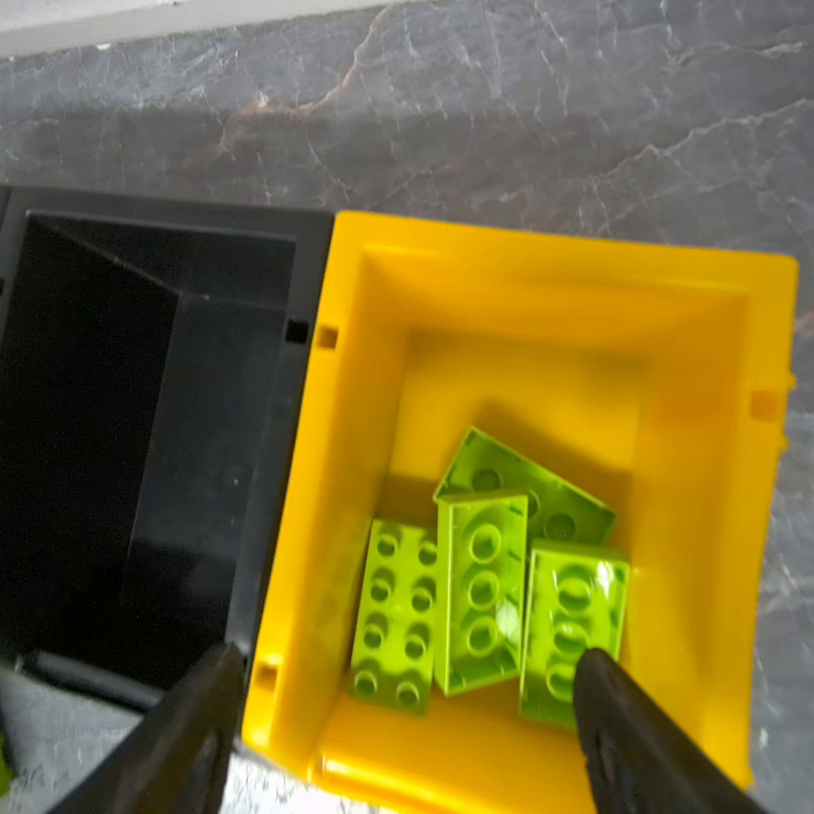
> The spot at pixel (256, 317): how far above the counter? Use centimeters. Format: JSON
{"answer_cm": 0.0}
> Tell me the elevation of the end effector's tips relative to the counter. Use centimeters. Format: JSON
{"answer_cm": 10.3}
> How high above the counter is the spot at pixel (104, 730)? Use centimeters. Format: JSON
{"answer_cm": 0.0}
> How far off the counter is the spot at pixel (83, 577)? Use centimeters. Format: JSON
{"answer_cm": 2.7}
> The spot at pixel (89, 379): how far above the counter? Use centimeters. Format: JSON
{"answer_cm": 4.4}
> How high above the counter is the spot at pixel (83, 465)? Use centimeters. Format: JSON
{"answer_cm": 3.9}
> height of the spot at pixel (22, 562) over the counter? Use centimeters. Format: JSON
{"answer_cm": 5.7}
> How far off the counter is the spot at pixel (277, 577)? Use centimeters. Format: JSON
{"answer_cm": 8.1}
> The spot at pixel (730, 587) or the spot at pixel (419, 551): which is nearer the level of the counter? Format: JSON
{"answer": "spot at pixel (419, 551)"}
